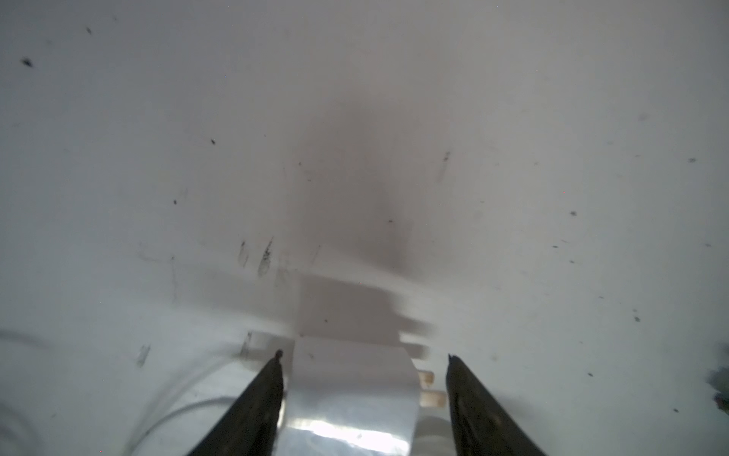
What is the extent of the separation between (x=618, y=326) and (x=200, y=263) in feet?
0.726

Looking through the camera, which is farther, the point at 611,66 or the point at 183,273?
the point at 611,66

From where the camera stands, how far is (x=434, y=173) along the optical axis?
0.119 meters

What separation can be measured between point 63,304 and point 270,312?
0.077m

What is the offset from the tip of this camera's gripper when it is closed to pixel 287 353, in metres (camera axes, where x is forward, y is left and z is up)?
(0.020, 0.034, -0.005)

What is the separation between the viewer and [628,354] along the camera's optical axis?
15.0 cm

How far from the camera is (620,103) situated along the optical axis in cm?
13.3

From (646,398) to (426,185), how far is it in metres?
0.189

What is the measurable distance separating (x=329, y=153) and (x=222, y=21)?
61mm

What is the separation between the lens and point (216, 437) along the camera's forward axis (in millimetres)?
62

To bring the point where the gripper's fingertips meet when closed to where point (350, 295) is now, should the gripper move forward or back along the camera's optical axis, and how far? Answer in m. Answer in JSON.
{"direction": "forward", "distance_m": 0.023}

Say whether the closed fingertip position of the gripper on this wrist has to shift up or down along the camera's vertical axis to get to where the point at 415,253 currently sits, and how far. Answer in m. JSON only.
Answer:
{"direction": "up", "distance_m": 0.037}

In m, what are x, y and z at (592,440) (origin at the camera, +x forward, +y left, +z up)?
(0.152, -0.137, -0.121)

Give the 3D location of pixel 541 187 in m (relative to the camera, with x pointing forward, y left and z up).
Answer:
(0.129, -0.090, 0.017)

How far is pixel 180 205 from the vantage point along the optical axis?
10.2 centimetres

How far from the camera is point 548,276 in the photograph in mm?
135

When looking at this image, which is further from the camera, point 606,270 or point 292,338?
point 606,270

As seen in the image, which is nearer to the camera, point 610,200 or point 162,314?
point 162,314

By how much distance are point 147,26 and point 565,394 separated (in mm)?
257

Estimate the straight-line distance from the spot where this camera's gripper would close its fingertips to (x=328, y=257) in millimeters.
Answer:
43

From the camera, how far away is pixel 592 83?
12.9cm

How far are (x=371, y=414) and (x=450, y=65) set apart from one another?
0.137m

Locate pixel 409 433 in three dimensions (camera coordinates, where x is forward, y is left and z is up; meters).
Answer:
(0.092, -0.017, -0.071)

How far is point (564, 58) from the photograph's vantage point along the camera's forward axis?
0.410 feet

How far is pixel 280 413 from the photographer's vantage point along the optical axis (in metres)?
0.093
